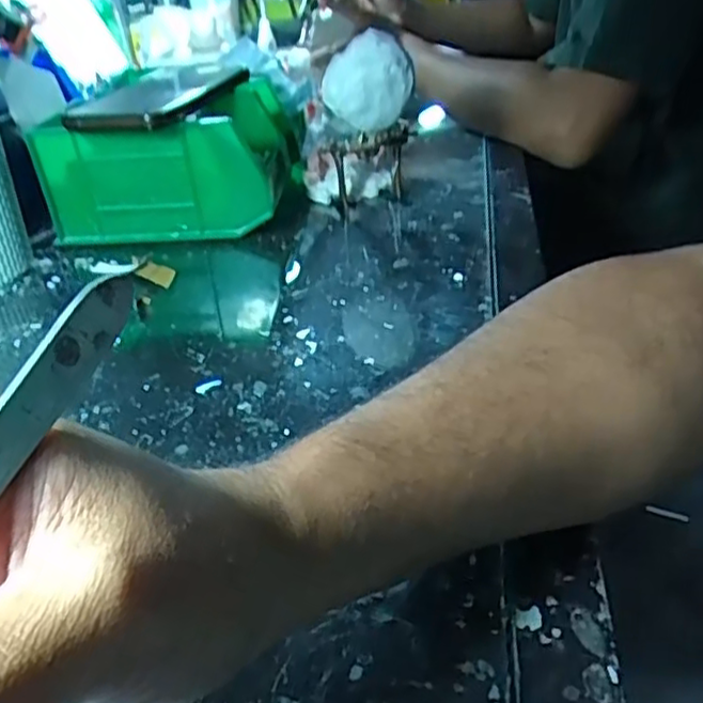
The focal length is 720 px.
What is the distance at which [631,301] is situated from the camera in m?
0.278

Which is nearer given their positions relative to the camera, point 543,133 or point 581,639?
point 581,639

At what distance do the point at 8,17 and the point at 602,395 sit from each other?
1.872ft

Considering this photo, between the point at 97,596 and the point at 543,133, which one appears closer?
the point at 97,596

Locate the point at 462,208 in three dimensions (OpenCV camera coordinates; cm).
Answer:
(8.3, -10.8, 54.3)

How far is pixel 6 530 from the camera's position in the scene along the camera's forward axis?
13.5cm

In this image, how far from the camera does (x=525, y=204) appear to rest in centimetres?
55.6

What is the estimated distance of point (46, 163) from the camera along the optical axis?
0.511 meters

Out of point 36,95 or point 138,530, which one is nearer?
point 138,530

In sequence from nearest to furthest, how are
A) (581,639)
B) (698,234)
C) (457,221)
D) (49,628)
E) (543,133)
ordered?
(49,628) → (581,639) → (457,221) → (543,133) → (698,234)

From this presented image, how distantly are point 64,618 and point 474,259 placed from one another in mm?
390

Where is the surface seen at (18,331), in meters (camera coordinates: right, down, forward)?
(-0.200, -0.012, 0.433)

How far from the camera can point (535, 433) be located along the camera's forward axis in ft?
0.763

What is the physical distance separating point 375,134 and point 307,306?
162mm

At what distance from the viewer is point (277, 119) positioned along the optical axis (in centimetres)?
59.1

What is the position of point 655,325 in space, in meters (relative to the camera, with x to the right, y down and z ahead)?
(0.114, -0.010, 0.271)

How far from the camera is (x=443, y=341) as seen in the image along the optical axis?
1.286 feet

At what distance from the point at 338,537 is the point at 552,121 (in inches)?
23.16

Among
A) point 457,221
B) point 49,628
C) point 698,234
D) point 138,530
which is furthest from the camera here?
point 698,234

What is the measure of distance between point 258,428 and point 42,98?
0.417m

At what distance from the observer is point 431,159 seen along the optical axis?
0.706 m

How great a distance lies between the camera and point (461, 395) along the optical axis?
22.9 centimetres

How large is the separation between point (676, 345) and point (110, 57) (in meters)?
1.035
